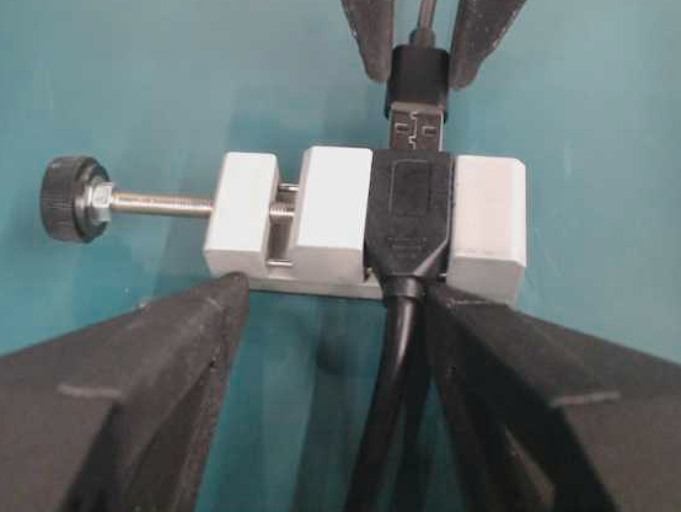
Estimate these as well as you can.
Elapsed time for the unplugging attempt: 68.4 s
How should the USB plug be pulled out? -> Straight out, gripping its housing
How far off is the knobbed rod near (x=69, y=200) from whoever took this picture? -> About 13.5 cm
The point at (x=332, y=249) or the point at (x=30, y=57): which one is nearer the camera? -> The point at (x=332, y=249)
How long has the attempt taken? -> The attempt has taken 68.4 s.
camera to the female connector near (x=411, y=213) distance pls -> About 15.4 cm
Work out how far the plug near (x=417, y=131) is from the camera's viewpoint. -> About 16.2 cm
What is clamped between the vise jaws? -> A black cable connector is clamped between the vise jaws.
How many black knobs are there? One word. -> One
